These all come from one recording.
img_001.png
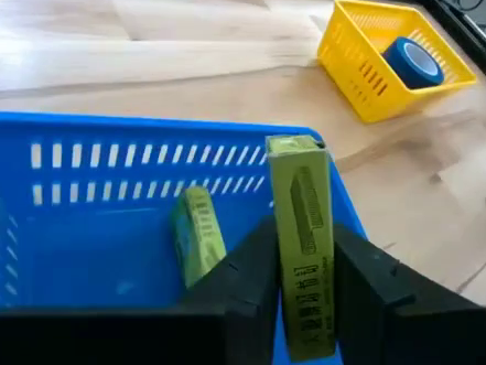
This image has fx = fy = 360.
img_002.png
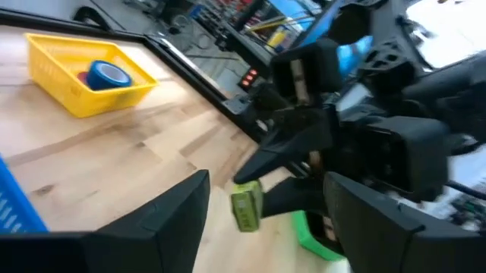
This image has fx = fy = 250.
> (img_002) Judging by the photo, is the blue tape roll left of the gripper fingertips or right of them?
left
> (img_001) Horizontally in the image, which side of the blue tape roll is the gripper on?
left
